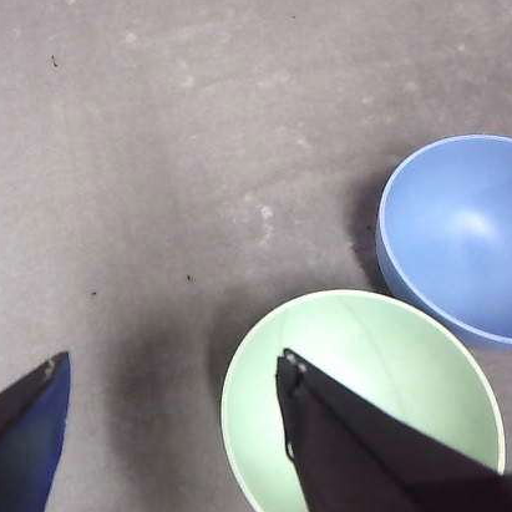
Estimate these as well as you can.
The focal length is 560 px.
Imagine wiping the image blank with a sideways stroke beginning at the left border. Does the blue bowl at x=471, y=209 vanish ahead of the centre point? No.
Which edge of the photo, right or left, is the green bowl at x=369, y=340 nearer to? Right.
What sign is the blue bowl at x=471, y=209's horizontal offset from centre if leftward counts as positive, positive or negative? Negative.
